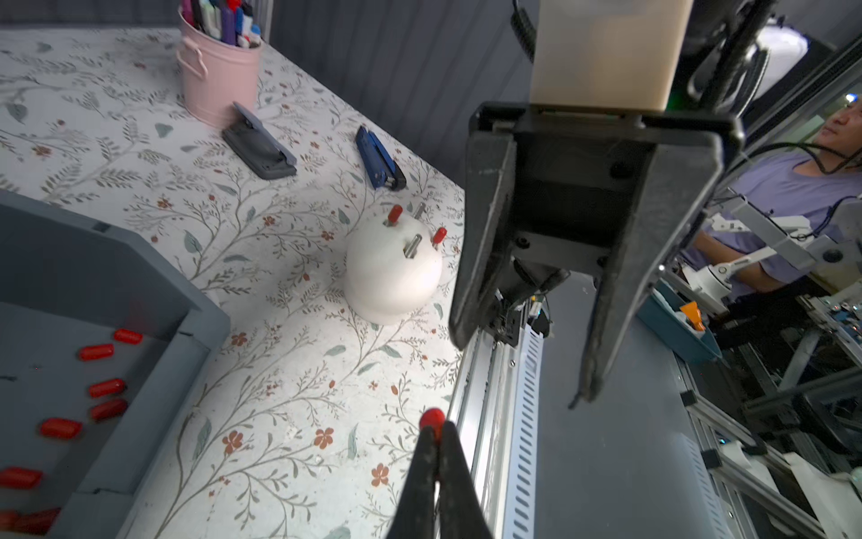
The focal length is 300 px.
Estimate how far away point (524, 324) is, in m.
0.520
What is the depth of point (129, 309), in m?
0.239
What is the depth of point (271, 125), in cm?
52.5
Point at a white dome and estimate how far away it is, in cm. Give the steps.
Location: (394, 276)
Opposite edges: (348, 303), (429, 232)
Span in the image = sqrt((429 - 348)**2 + (303 - 232)**2) = 108 px
True span ~ 13.0 cm
Distance from the camera = focal length * true span / span in the image = 300 * 13.0 / 108 = 36.1 cm
